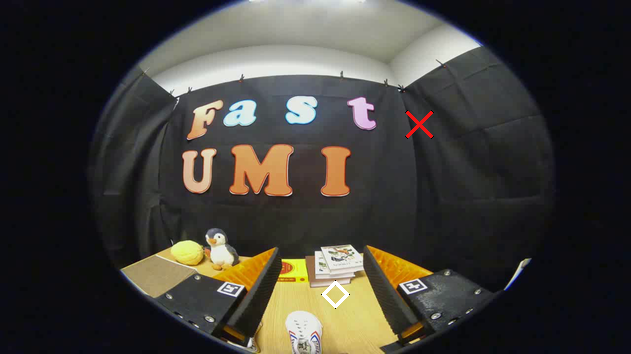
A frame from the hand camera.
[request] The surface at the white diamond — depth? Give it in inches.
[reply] 16.5 inches.
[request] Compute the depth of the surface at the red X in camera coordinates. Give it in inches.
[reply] 35.3 inches.
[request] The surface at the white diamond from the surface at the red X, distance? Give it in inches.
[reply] 47.3 inches.
